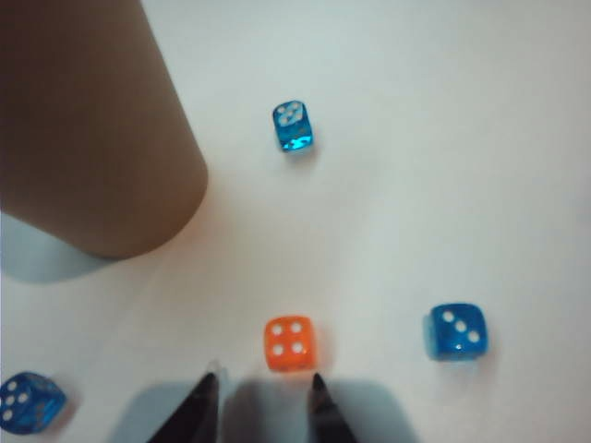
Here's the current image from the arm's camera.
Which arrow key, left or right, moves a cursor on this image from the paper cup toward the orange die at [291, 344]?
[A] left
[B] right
B
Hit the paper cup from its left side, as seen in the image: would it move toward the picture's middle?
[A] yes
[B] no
A
